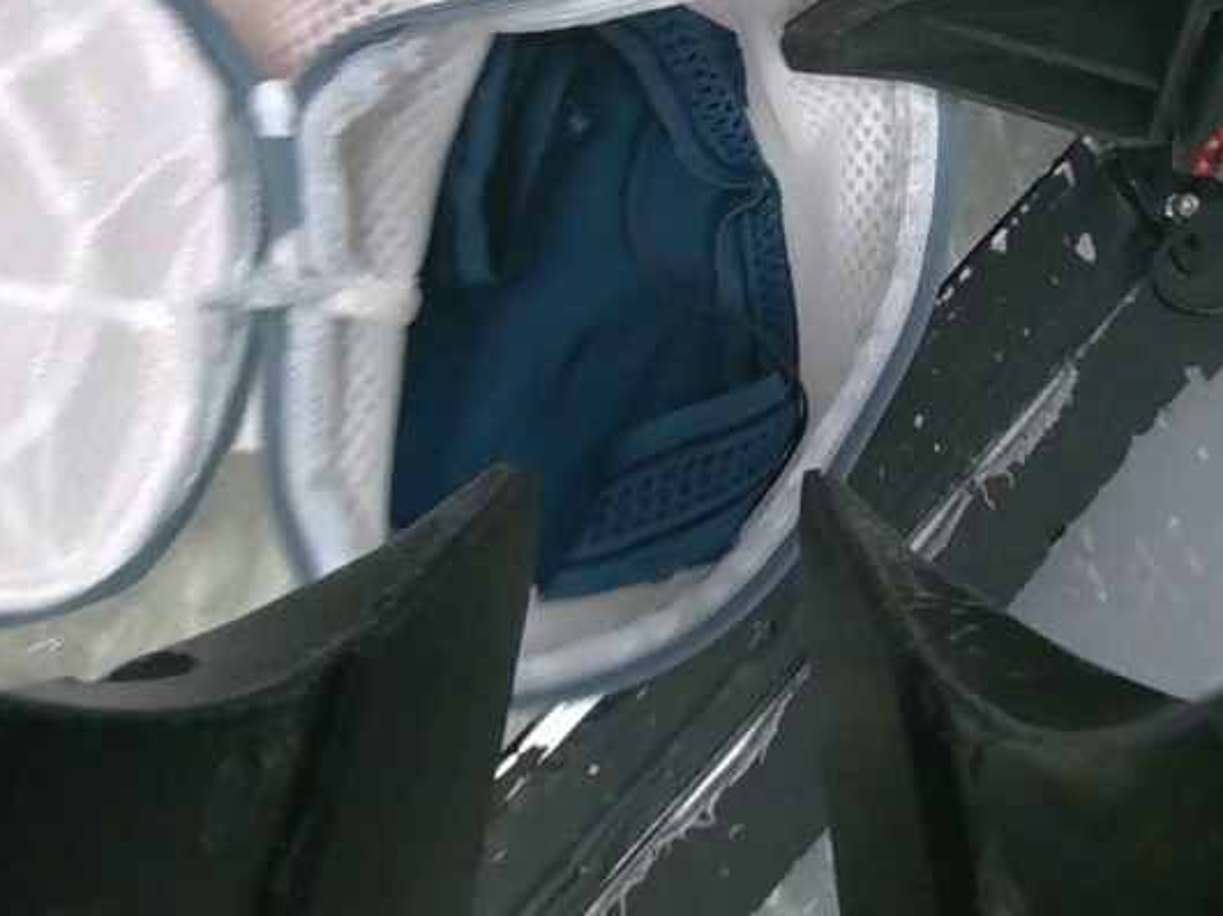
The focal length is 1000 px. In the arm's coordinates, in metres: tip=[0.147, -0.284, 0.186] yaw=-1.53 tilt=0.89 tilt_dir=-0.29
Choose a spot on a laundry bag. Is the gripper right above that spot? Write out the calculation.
Laundry bag: at (95, 194)
Spot straight below the gripper: (521, 412)
Error right in the image ≈ -0.087 m
Error up in the image ≈ 0.048 m
Image right, in the arm's axes = (cos(yaw), sin(yaw)) = (cos(-1.53), sin(-1.53)) = (0.041, -0.999)
Image up, in the arm's axes = (-sin(yaw), cos(yaw)) = (0.999, 0.041)
Move = error right × image right + error up × image up = -0.087 × (0.041, -0.999) + 0.048 × (0.999, 0.041) = (0.044, 0.089) m
Target = tip + move = (0.147, -0.284) + (0.044, 0.089) = (0.191, -0.195) m
Length of the move = √(0.044² + 0.089²) = 0.099 m
Lined up (within 0.02 m)? 0.099 ≥ 0.02, so no
